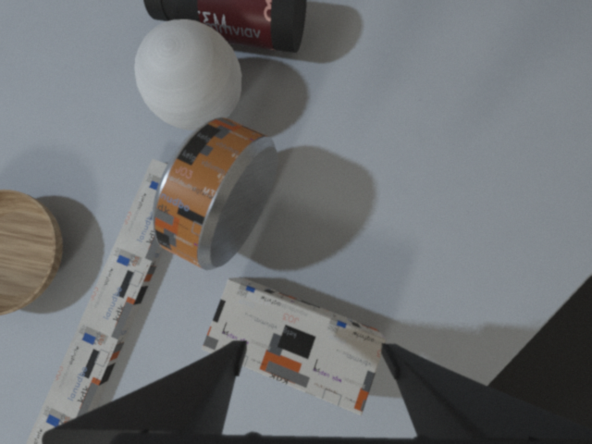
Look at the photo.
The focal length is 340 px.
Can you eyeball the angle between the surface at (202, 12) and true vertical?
37 degrees

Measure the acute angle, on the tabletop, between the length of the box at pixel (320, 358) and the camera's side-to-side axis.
20 degrees

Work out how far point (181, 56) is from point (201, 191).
0.087 m

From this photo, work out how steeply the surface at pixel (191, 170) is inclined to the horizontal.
1 degree

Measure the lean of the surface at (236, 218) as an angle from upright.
0 degrees

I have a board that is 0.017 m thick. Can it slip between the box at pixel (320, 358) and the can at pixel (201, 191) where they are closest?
No

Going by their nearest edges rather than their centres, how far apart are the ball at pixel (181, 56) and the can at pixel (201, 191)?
0.015 m

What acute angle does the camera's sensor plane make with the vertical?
81 degrees

